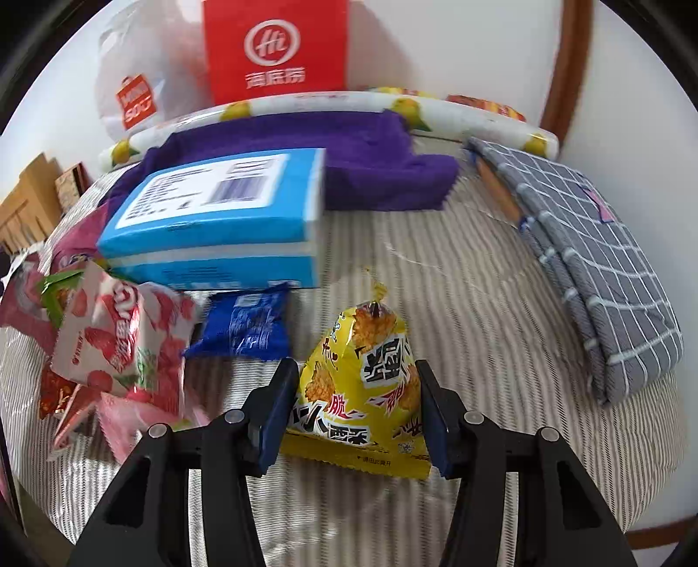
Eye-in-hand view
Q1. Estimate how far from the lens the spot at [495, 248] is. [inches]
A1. 7.9in.

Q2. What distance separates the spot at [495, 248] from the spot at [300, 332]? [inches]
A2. 6.6in.

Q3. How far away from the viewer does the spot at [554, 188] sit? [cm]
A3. 23.9cm.

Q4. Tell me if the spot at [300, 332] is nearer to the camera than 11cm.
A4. Nope.

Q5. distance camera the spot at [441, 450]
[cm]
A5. 6.8cm.

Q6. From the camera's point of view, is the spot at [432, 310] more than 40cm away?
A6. Nope.

